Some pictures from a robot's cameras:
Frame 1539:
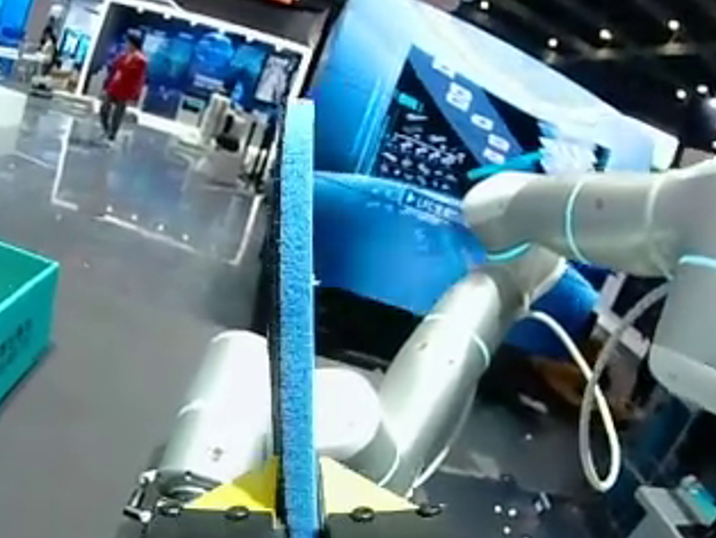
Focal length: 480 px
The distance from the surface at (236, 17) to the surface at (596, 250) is 24 ft.
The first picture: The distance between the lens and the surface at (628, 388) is 11 ft.
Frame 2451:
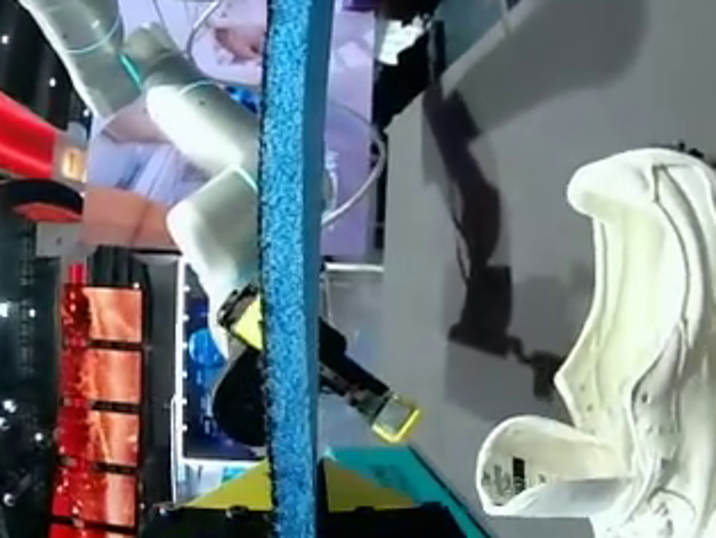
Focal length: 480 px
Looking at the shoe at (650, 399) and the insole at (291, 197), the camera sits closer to the insole.
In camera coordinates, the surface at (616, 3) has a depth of 1 ft.
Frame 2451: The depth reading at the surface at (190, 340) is 21 ft.
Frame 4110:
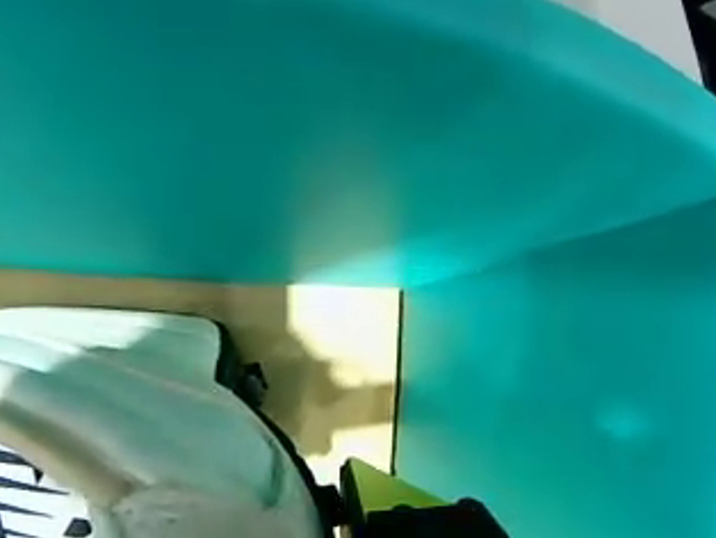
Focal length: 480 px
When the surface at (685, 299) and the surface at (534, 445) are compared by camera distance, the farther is the surface at (534, 445).
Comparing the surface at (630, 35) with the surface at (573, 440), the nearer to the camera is the surface at (573, 440).
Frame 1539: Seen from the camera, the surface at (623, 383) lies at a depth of 11 ft.
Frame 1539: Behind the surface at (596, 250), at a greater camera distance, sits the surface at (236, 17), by 19 ft.
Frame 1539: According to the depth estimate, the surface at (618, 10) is 18 ft from the camera.
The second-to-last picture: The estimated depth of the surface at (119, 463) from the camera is 20 ft.
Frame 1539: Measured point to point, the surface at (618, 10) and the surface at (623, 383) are 18 ft apart.
